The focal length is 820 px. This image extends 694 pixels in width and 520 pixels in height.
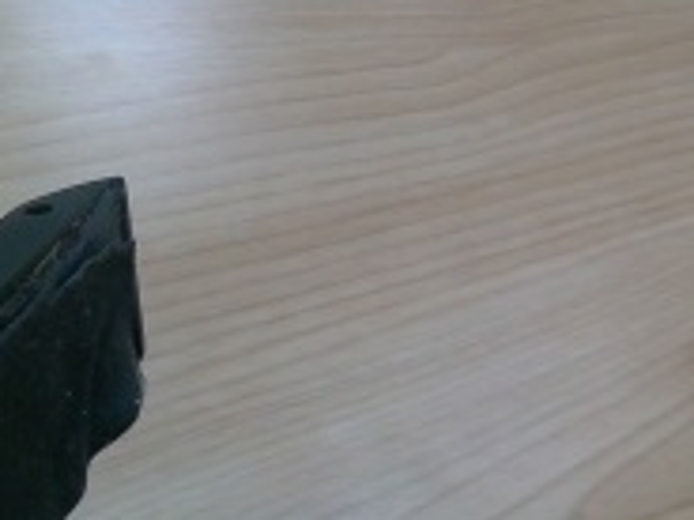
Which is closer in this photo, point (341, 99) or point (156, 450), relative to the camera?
point (156, 450)

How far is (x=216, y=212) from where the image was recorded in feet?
0.58

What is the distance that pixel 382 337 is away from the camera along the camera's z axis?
0.536 ft

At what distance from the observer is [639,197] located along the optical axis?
0.21m

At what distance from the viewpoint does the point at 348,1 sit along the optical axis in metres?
0.24

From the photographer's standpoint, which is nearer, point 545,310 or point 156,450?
point 156,450

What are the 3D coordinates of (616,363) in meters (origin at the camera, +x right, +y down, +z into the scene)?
(0.057, 0.022, 0.171)

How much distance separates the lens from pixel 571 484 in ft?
0.49

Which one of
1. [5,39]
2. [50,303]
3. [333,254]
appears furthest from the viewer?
[5,39]

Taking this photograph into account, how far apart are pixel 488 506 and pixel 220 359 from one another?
54 mm

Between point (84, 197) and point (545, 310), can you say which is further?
point (545, 310)

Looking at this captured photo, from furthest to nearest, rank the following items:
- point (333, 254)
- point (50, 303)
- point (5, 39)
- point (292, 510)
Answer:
point (5, 39)
point (333, 254)
point (292, 510)
point (50, 303)

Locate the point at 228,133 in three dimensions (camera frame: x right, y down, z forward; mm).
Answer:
(-27, -30, 192)

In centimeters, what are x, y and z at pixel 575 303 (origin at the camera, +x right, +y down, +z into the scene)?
(5.1, 1.0, 18.0)

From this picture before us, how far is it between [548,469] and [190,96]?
0.387ft

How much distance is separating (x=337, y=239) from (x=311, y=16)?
8.4cm

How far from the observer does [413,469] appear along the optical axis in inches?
5.73

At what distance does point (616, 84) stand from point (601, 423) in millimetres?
125

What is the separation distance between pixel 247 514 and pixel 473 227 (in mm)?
86

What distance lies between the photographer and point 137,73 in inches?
7.85

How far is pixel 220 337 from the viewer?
0.15 metres

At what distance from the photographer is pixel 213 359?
0.15 metres
